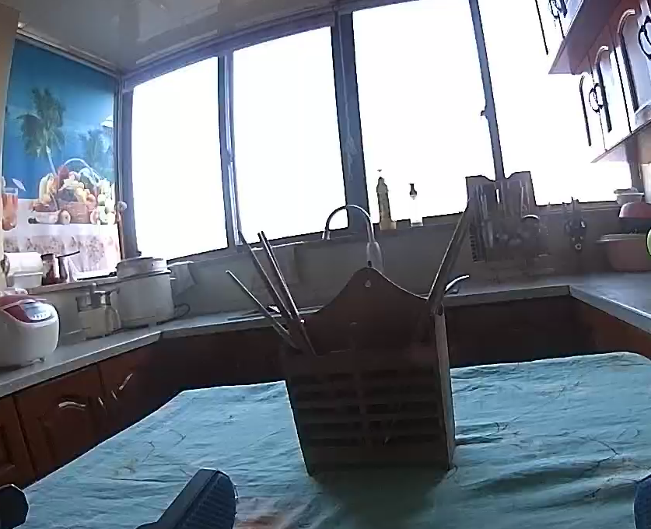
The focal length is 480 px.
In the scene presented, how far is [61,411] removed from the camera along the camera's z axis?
108.6cm

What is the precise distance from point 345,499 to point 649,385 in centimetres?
36.7

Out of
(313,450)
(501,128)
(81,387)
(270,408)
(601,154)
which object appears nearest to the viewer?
(313,450)

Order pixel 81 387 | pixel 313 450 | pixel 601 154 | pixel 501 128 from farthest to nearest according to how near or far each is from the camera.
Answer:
1. pixel 501 128
2. pixel 601 154
3. pixel 81 387
4. pixel 313 450

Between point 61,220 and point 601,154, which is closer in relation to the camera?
point 601,154

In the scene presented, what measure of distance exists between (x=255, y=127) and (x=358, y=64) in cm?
53.7

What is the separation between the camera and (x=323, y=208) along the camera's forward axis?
6.744ft

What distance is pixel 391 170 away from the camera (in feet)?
6.451

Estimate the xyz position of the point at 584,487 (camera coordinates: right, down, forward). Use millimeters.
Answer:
(174, 152, 268)

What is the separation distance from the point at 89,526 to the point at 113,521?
0.89 inches

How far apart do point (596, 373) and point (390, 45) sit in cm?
182.9

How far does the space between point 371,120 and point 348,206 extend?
1.395 feet

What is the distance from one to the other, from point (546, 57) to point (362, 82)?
0.798m

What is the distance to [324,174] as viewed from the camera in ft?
6.735

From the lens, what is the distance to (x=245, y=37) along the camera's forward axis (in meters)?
2.157

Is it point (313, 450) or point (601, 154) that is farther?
point (601, 154)

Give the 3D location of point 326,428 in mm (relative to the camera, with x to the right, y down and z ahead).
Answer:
(-2, 139, 394)

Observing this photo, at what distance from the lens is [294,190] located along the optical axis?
2.098 meters

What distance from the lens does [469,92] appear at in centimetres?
188.5

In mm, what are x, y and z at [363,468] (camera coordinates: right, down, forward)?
(28, 174, 385)

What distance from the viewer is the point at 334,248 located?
1870 millimetres

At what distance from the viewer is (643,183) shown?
165.5cm

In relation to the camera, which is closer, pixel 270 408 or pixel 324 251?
pixel 270 408
